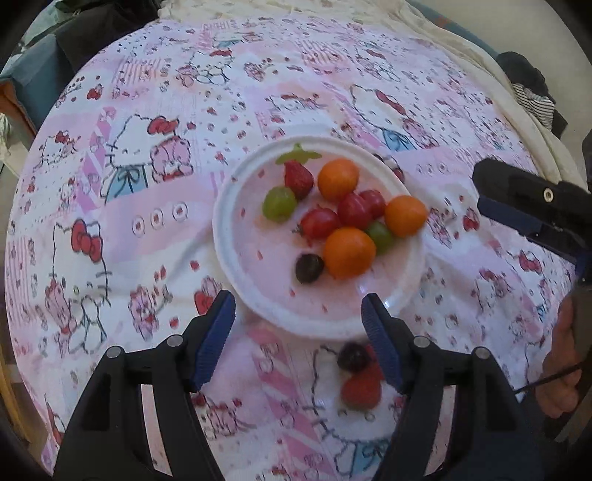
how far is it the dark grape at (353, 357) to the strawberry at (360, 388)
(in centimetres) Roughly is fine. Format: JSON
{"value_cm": 3}
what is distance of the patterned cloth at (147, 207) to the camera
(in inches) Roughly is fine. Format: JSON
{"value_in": 7}
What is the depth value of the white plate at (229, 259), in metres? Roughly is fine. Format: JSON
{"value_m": 0.17}
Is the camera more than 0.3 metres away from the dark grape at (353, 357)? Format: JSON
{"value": false}
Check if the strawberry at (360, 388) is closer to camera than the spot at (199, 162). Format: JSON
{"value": true}
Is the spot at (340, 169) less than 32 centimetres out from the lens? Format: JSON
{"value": true}
